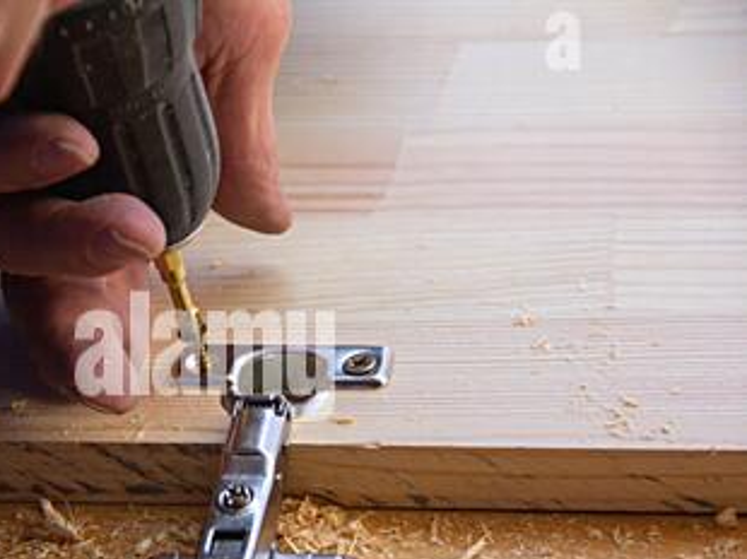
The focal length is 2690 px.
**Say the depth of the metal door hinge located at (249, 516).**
71.9 cm.

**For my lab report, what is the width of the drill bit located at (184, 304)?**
0.5 cm.

